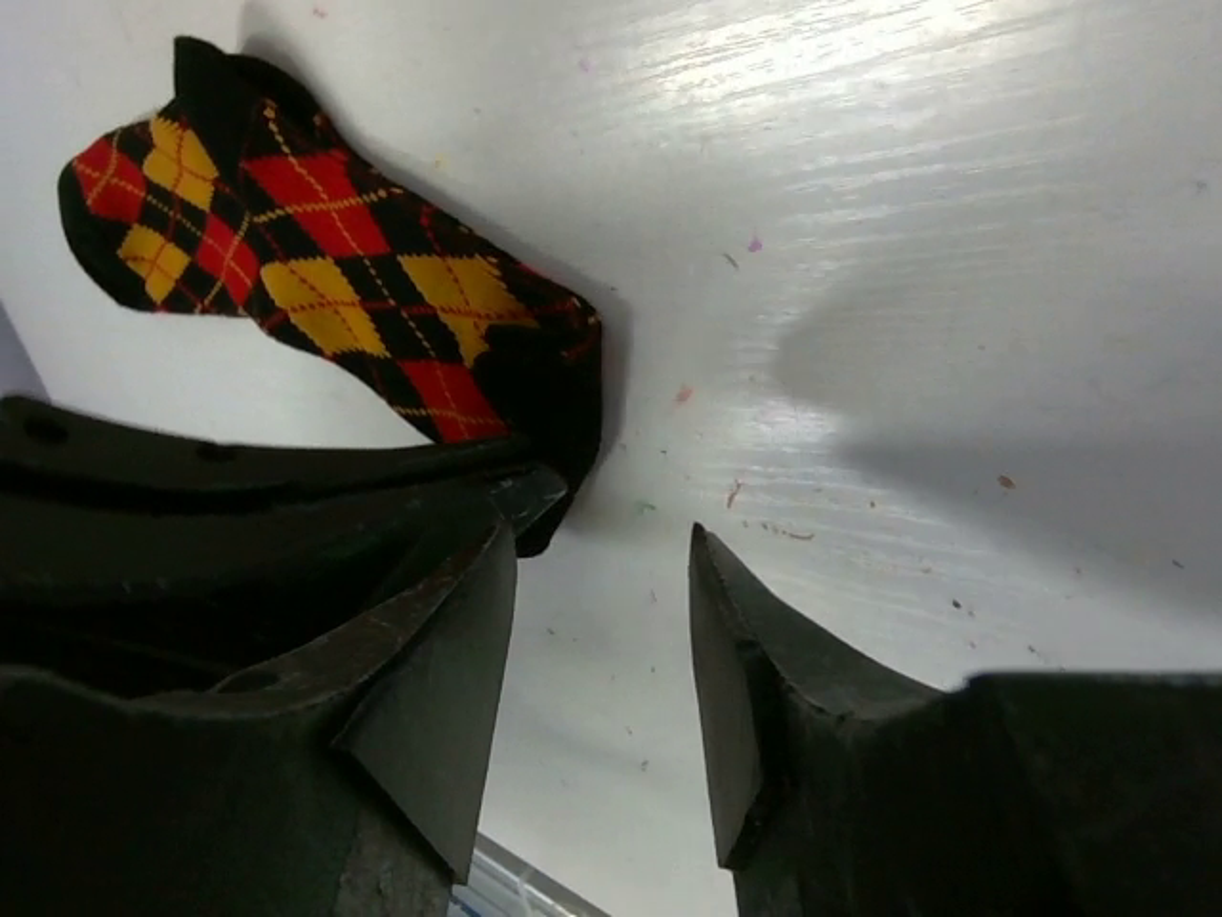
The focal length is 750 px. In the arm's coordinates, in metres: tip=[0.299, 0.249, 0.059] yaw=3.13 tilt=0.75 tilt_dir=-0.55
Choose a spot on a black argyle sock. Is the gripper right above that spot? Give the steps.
Black argyle sock: pixel (327, 268)
Spot straight below the gripper: (727, 455)
Gap right in the image ≈ -0.136 m
Gap up in the image ≈ 0.025 m
Image right, in the arm's axes = (cos(yaw), sin(yaw)) = (cos(3.13), sin(3.13)) = (-1.000, 0.012)
Image up, in the arm's axes = (-sin(yaw), cos(yaw)) = (-0.012, -1.000)
Move = gap right × image right + gap up × image up = -0.136 × (-1.000, 0.012) + 0.025 × (-0.012, -1.000) = (0.136, -0.027) m
Target = tip + move = (0.299, 0.249) + (0.136, -0.027) = (0.435, 0.222) m
Distance to move = √(0.136² + (-0.027)²) = 0.139 m
Lined up (within 0.02 m)? 0.139 ≥ 0.02, so no
